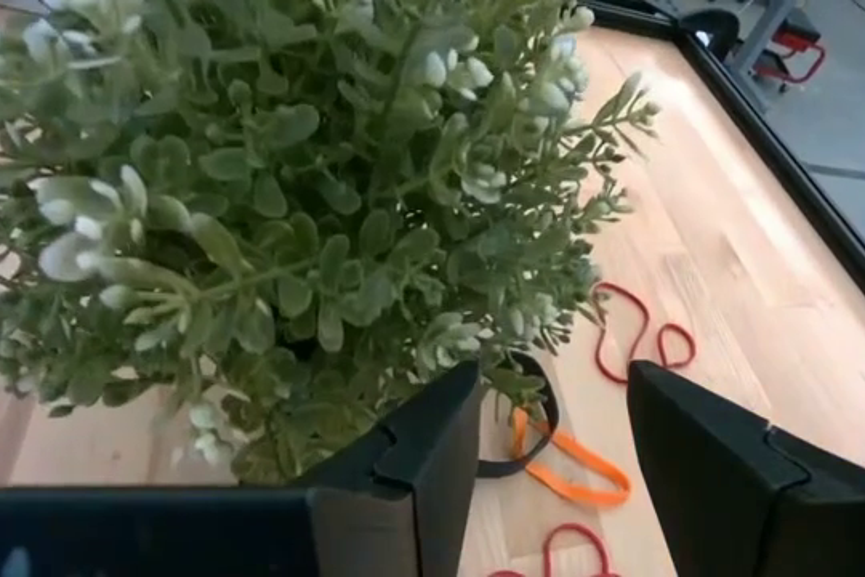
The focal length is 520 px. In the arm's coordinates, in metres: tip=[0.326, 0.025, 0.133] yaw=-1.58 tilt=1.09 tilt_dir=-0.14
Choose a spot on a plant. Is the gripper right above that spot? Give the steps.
Plant: pixel (295, 218)
Spot straight below the gripper: (442, 555)
Offset right in the picture: about -0.053 m
Offset up in the picture: about 0.011 m
Picture right, in the arm's axes = (cos(yaw), sin(yaw)) = (cos(-1.58), sin(-1.58)) = (-0.009, -1.000)
Picture up, in the arm's axes = (-sin(yaw), cos(yaw)) = (1.000, -0.009)
Move = offset right * picture right + offset up * picture up = -0.053 * (-0.009, -1.000) + 0.011 * (1.000, -0.009) = (0.011, 0.053) m
New position = tip + move = (0.326, 0.025) + (0.011, 0.053) = (0.337, 0.078) m
Length of the move = sqrt(0.011^2 + 0.053^2) = 0.054 m
Lined up (within 0.02 m)? 0.054 >= 0.02, so no
